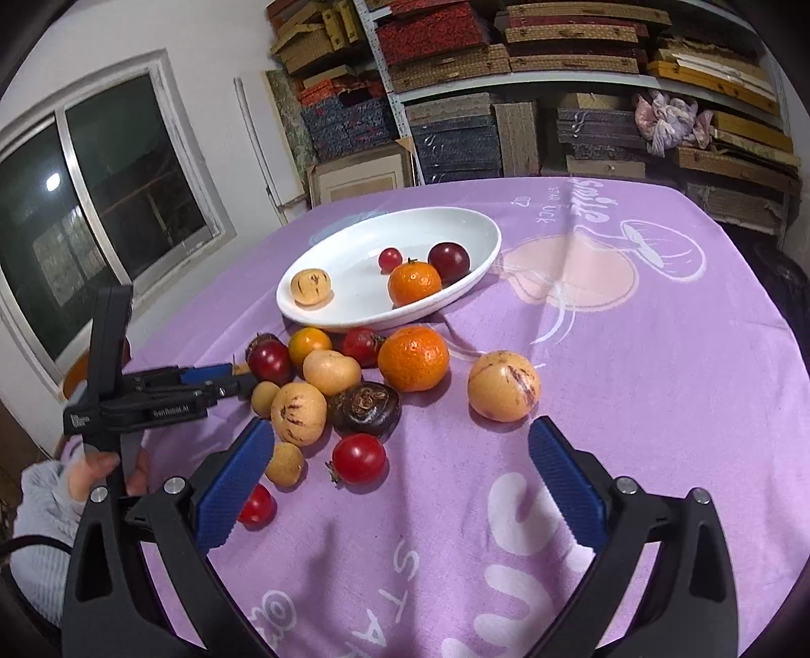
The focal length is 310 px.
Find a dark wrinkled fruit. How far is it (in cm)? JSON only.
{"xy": [367, 407], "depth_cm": 19.6}
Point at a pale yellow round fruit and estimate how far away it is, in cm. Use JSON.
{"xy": [501, 382], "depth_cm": 16.8}
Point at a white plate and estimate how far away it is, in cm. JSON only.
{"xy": [347, 254], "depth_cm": 41.8}
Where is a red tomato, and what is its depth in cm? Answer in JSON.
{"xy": [358, 458], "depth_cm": 16.3}
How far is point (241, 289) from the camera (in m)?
0.490
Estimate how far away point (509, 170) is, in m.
1.189
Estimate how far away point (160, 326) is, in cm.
107.1
